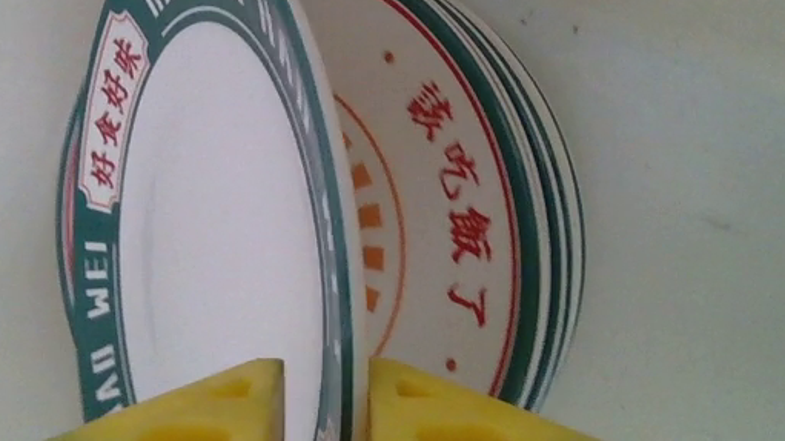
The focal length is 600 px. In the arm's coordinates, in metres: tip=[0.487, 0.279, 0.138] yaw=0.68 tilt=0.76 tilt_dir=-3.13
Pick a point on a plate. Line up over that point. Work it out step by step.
Plate: at (231, 68)
Going straight down, the gripper lands at: (481, 308)
Gap right in the picture: about -0.047 m
Gap up in the picture: about 0.057 m
Picture right, in the arm's axes = (cos(yaw), sin(yaw)) = (cos(0.68), sin(0.68)) = (0.778, 0.629)
Picture up, in the arm's axes = (-sin(yaw), cos(yaw)) = (-0.629, 0.778)
Move = gap right * picture right + gap up * picture up = -0.047 * (0.778, 0.629) + 0.057 * (-0.629, 0.778) = (-0.072, 0.015) m
Target = tip + move = (0.487, 0.279) + (-0.072, 0.015) = (0.415, 0.294) m
Distance to move = sqrt((-0.072)^2 + 0.015^2) = 0.074 m
Lined up already (within 0.02 m)? 0.074 >= 0.02, so no
